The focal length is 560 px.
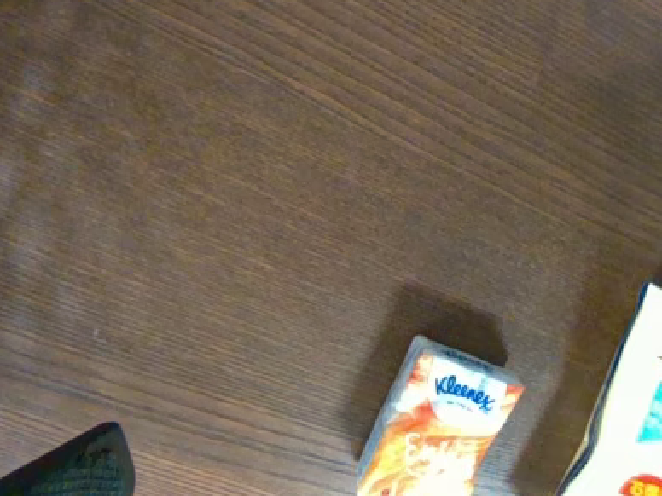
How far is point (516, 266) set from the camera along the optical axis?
0.845ft

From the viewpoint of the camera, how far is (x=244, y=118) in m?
0.25

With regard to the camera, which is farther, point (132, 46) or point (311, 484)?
point (311, 484)

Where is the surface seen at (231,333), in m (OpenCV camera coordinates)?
(-0.044, 0.039, 0.261)

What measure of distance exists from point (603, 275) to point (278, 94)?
0.577 ft

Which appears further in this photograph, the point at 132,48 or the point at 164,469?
the point at 164,469

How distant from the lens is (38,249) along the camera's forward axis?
0.26 m

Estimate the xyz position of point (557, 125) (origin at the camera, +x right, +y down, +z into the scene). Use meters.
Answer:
(0.106, -0.058, 0.249)

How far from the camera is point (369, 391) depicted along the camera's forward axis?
0.27 m

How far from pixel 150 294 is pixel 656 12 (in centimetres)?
26.7

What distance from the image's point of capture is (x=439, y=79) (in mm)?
247

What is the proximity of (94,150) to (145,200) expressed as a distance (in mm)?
29

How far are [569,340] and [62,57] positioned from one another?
0.855 ft

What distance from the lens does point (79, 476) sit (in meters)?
0.09

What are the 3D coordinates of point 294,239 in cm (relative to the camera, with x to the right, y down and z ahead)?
(-1.6, -0.4, 25.6)

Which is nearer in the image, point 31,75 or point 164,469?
point 31,75

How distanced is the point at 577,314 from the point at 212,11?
0.714 ft

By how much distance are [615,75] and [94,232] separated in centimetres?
24.7

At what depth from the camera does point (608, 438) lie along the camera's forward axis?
9.67 inches

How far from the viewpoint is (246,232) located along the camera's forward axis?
0.838 ft

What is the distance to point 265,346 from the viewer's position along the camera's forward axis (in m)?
0.26
